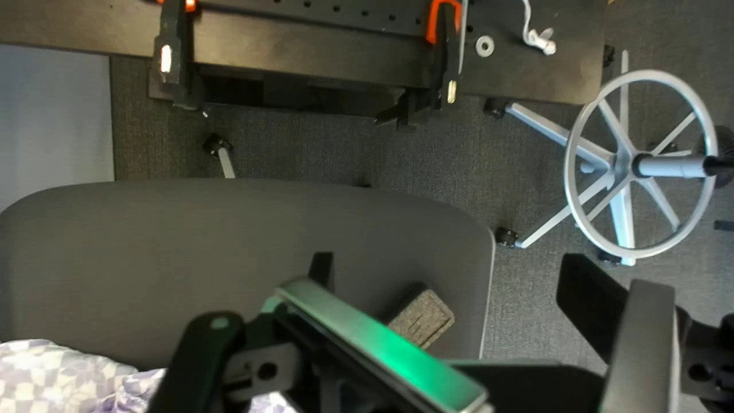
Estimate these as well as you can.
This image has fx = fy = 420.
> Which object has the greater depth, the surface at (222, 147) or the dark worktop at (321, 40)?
the surface at (222, 147)
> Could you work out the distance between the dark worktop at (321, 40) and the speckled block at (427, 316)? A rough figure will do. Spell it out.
twenty-nine centimetres
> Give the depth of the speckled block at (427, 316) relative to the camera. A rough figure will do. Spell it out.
forty-three centimetres
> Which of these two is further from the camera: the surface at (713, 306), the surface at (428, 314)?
the surface at (713, 306)
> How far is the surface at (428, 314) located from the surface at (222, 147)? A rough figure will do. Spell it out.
eighty-two centimetres
